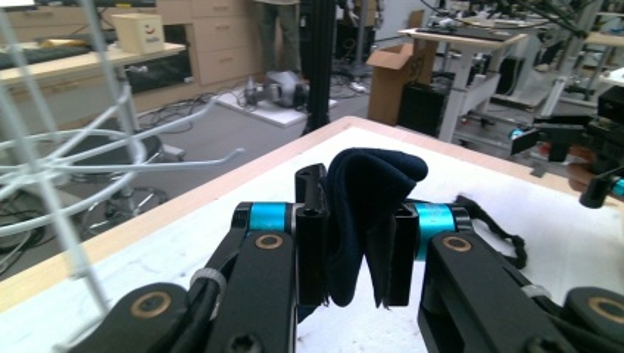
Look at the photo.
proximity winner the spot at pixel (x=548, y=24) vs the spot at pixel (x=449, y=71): spot at pixel (x=548, y=24)
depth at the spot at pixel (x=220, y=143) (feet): 7
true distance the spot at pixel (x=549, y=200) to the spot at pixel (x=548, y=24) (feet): 5
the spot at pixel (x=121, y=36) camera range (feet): 4
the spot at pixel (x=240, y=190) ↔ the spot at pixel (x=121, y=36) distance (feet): 4
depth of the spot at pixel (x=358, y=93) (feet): 10
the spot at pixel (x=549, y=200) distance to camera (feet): 2
